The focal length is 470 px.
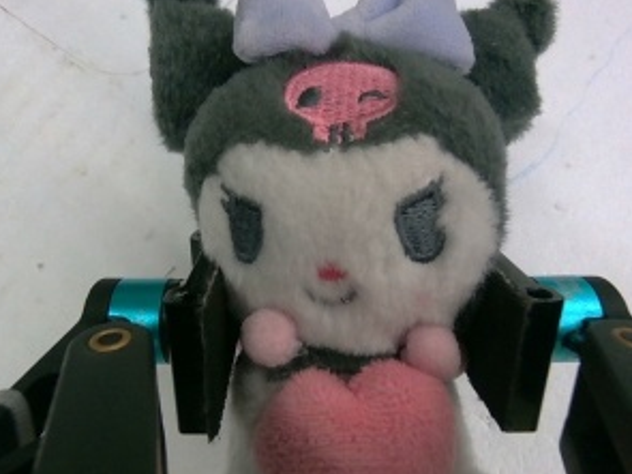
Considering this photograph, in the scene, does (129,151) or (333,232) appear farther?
(129,151)

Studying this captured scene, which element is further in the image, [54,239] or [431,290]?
[54,239]

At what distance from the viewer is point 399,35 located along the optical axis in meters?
0.082

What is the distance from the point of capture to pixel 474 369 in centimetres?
8.9

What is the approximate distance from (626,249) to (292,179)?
5.30 inches

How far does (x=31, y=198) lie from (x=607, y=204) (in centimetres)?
19.8

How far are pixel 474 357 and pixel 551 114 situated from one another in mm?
118

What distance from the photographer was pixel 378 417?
68mm

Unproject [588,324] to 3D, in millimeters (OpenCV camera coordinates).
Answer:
(42, 14, 74)

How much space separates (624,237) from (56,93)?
8.13 inches

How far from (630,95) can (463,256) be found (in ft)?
0.456

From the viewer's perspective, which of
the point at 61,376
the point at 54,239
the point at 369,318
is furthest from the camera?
the point at 54,239

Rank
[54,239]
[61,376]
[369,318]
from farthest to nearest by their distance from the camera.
[54,239] → [369,318] → [61,376]

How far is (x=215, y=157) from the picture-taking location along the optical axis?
0.077 m

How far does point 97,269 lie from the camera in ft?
0.495

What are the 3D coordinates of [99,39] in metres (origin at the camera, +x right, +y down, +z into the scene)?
(-0.084, -0.077, 0.176)

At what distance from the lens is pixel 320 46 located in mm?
82

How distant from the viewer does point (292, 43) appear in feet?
0.266

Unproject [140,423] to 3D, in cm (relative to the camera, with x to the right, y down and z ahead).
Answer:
(-2.0, 2.1, 5.2)

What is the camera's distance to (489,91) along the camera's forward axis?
88 millimetres

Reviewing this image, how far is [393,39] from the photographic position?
8.2 centimetres

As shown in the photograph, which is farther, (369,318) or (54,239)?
(54,239)

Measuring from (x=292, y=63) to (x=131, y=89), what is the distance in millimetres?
113
